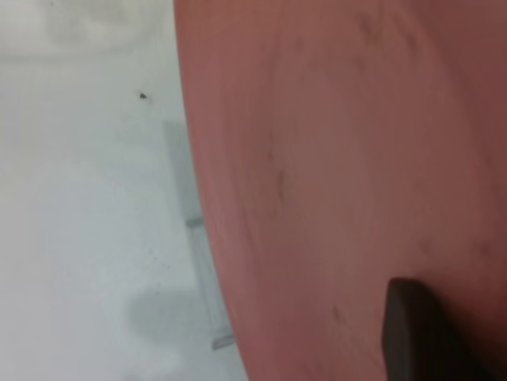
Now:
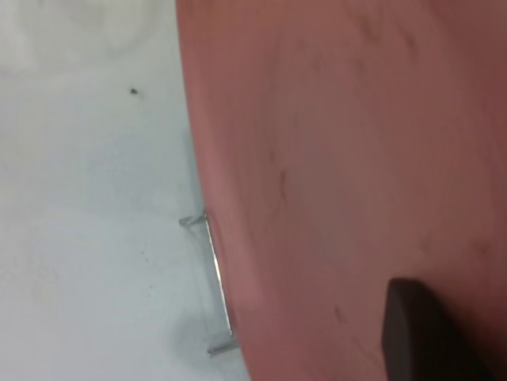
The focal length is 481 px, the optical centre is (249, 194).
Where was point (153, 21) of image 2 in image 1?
[159, 25]
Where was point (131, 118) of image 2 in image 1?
[139, 122]
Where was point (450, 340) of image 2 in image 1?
on the gripper
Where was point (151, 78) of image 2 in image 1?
[158, 82]
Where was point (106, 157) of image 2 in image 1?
[115, 159]
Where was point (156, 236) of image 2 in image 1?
[163, 236]
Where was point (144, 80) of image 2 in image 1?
[151, 84]
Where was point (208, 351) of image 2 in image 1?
[213, 343]
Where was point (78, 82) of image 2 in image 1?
[87, 85]
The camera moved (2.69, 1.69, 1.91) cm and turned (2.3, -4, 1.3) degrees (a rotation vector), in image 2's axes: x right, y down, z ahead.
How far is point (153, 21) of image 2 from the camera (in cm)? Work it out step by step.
In image 1: (159, 25)
Lens distortion: small
Without the rotation = (159, 25) rotated by (-2.3, 4, -1.3) degrees = (191, 50)
Parallax in x = 191 - 153 = 38 px
Pixels from centre = 191 - 249 = -58 px
Depth = (focal length · move right - pixels from centre · move ahead) / parallax = (481 · 2.69 - (-58) · 1.91) / 38 = (1293.89 - (-110.78)) / 38 = 1404.67 / 38 = 37.0 cm
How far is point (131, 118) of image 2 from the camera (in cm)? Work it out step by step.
In image 1: (139, 122)
Lens distortion: small
Without the rotation = (139, 122) rotated by (-2.3, 4, -1.3) degrees = (173, 145)
Parallax in x = 173 - 131 = 42 px
Pixels from centre = 173 - 249 = -76 px
Depth = (focal length · move right - pixels from centre · move ahead) / parallax = (481 · 2.69 - (-76) · 1.91) / 42 = (1293.89 - (-145.16)) / 42 = 1439.05 / 42 = 34.3 cm
